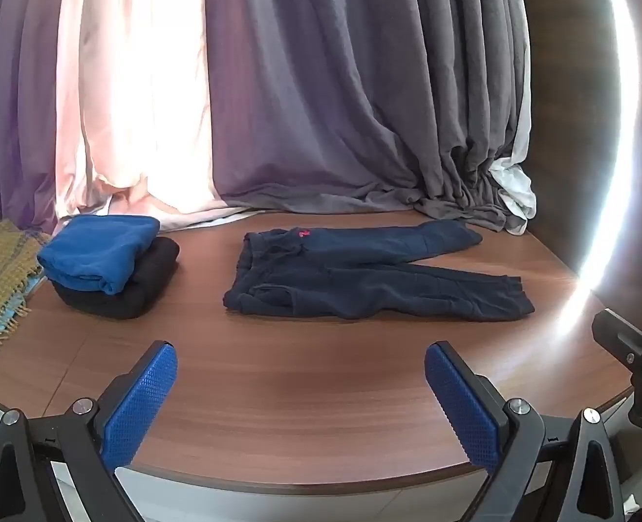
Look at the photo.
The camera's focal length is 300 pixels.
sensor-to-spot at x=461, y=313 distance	15.8 inches.
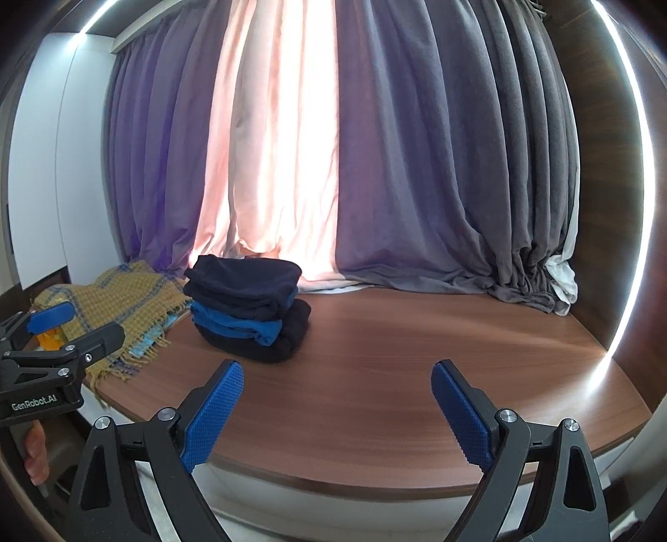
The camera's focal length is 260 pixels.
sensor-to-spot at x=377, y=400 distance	15.8 inches.
